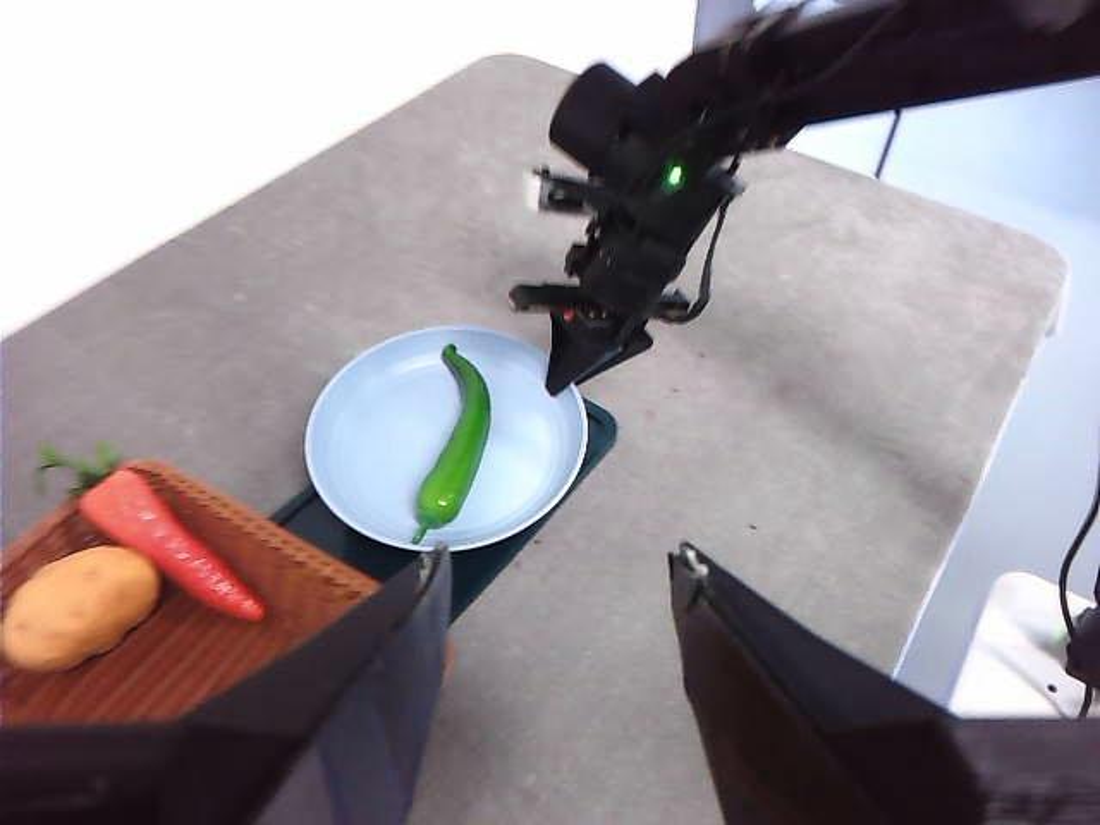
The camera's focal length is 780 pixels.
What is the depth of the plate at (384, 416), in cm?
59.5
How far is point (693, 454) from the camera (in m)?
0.638
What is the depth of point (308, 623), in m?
0.521
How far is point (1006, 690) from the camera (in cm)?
51.0
